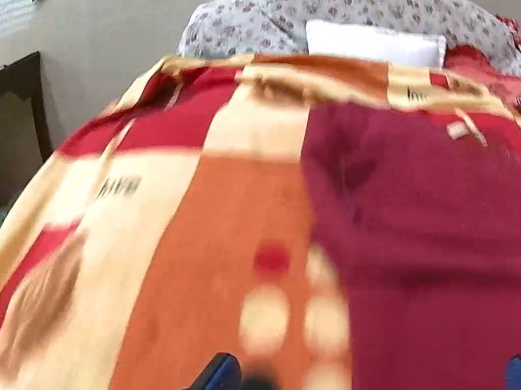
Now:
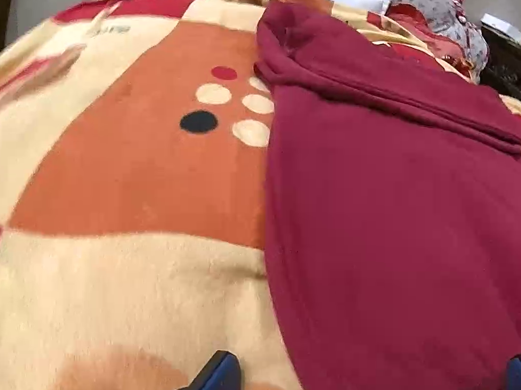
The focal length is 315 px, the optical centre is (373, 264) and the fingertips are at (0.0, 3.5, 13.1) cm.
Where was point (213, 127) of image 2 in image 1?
out of view
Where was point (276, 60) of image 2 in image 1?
[338, 233]
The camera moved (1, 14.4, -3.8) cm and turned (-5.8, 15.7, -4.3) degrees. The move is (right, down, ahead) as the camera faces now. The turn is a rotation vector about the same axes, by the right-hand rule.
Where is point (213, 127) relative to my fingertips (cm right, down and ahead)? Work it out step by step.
In image 1: out of view, so can't triangulate
Depth ≈ 17.4 cm
Right of the camera ≈ -10.6 cm
Down from the camera ≈ -9.0 cm
Offset = (right, down, depth) - fingertips = (-10.6, -9.0, 17.4) - (0.0, 3.5, 13.1) = (-10.6, -12.5, 4.3) cm
Would closing now pinch that exact spot? no
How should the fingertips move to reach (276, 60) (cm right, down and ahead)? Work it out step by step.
In image 1: (338, 233)
Lens distortion: too large to triangulate
Depth ≈ 24.2 cm
Right of the camera ≈ -9.2 cm
Down from the camera ≈ -19.3 cm
Offset = (right, down, depth) - fingertips = (-9.2, -19.3, 24.2) - (0.0, 3.5, 13.1) = (-9.2, -22.8, 11.1) cm
Would closing now pinch that exact spot? no
